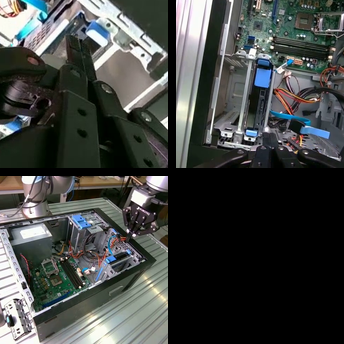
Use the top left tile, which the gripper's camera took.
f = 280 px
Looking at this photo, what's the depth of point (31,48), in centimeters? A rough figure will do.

It's about 24 cm away.

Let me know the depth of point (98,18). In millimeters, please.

The camera is 194 mm from point (98,18).

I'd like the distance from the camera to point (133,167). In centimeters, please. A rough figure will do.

8 cm from the camera.

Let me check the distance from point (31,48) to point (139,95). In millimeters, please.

Estimated: 96 mm.

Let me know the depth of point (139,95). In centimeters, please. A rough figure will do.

Depth: 22 cm.

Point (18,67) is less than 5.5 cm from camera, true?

No.

